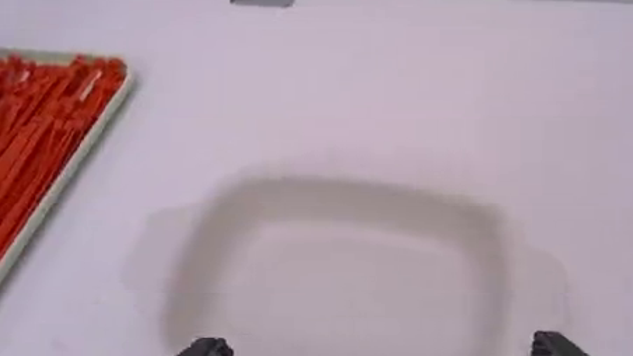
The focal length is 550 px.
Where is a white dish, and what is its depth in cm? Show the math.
Location: (364, 304)
Opposite edges: (177, 282), (547, 326)
Size in the image = √((547 − 177)² + (326 − 282)²) = 373 px
Actual size ≈ 20.0 cm
Depth = focal length × actual size / size in the image = 550 × 20.0 / 373 = 29.5 cm
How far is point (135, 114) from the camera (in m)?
0.444
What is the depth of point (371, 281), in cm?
33.5
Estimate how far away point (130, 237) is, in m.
0.366
